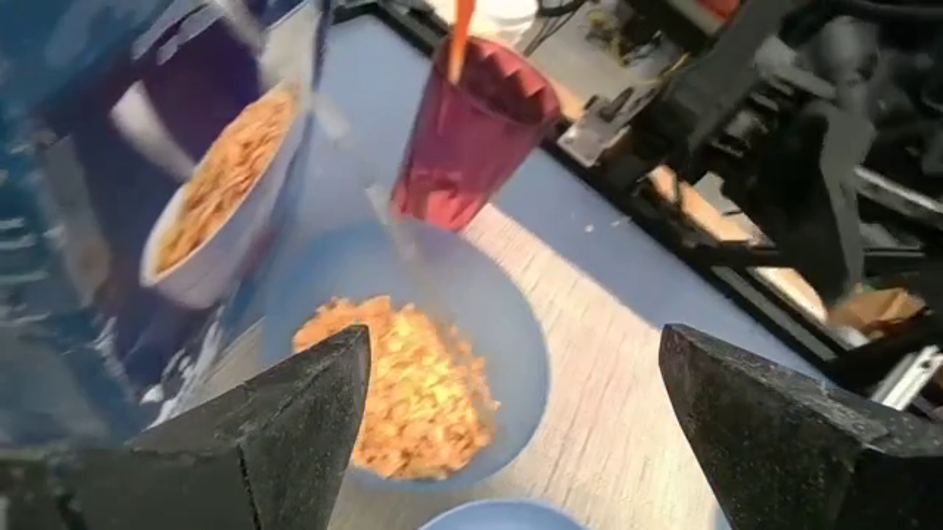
Operator: Distance, please: fingertips to the blue bowl at (509, 331).
a: 0.224 m b: 0.108 m
Robot: a: 0.224 m
